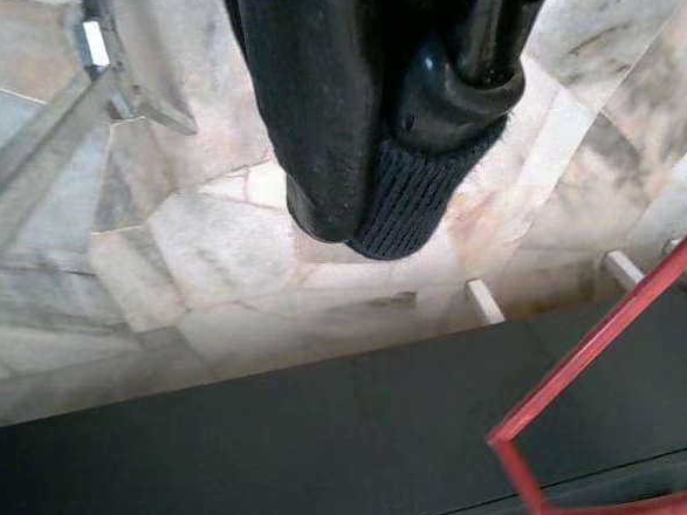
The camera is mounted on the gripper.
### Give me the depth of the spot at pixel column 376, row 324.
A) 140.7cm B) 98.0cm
B)

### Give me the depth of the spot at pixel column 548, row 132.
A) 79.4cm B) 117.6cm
A)

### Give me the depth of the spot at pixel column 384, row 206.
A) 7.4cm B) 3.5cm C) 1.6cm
A)

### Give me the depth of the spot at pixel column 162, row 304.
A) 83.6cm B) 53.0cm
A)

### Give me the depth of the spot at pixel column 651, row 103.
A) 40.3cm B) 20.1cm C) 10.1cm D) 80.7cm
D)

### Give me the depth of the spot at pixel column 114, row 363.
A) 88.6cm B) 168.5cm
A)

